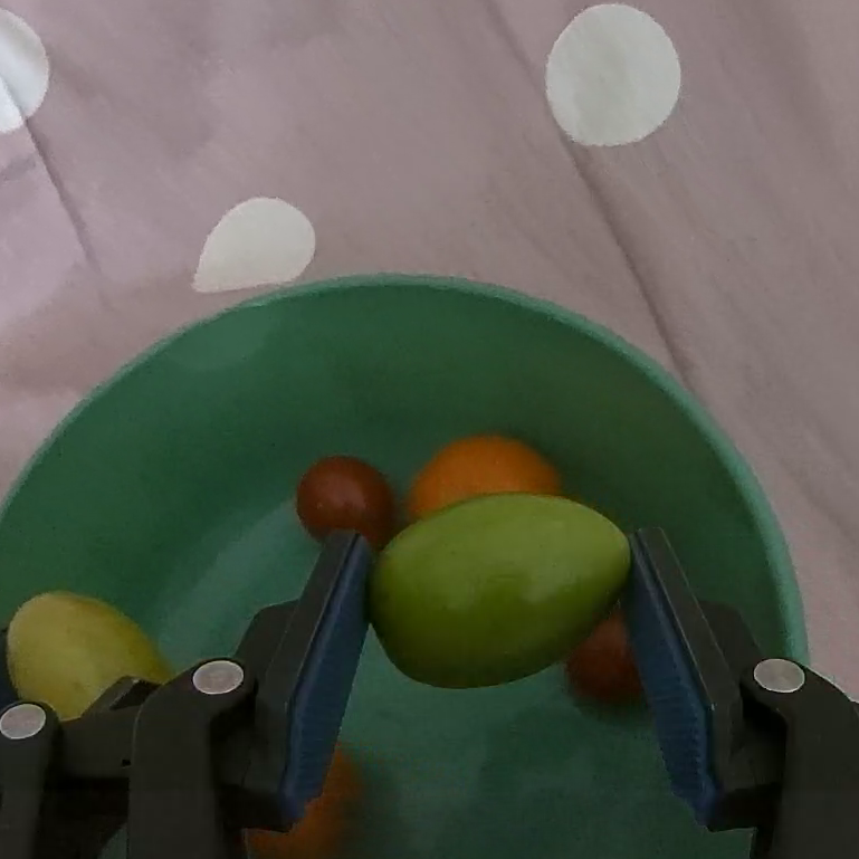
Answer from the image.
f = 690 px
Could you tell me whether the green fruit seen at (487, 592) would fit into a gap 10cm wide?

yes

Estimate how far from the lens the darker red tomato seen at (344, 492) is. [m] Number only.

0.208

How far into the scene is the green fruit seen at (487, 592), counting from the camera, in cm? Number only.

10.3

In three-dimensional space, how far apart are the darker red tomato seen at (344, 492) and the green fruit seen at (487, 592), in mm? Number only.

114

